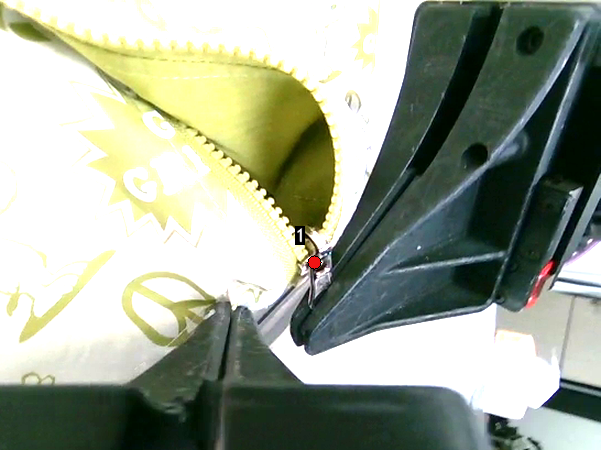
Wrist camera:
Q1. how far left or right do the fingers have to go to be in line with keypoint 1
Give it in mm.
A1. Roughly 28 mm to the right for keypoint 1.

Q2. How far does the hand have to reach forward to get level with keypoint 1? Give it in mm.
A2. Around 10 mm to go.

